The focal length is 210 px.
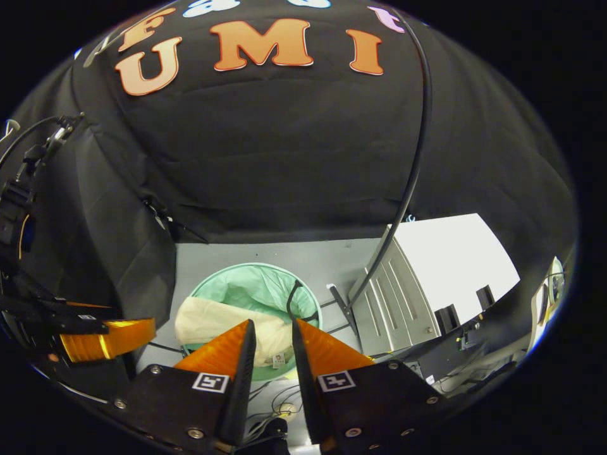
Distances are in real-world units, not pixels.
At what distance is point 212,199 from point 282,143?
0.530 metres

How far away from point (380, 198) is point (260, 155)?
2.481 ft

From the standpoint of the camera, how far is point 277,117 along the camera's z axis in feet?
2.420

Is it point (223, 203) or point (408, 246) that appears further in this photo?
point (223, 203)

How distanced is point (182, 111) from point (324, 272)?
1.283 m

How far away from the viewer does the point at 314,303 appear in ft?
1.783

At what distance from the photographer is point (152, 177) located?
0.864 m

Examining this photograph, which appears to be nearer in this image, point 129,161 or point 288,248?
point 129,161

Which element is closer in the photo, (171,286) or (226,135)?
(226,135)

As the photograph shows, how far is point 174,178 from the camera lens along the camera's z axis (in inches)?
35.12

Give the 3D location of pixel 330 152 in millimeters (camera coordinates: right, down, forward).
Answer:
(141, -408, 913)

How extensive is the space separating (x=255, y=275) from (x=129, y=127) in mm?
1023

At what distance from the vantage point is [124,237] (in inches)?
29.22

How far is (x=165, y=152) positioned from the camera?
2.470 ft

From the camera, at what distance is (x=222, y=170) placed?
90.7cm

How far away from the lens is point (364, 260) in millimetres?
1348

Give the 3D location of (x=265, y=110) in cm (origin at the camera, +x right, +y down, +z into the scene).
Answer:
(-13.6, -56.0, 70.3)

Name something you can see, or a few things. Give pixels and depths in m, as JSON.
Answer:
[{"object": "hamper", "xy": [244, 266], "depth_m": 0.645}, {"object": "garment", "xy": [205, 316], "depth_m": 0.537}]
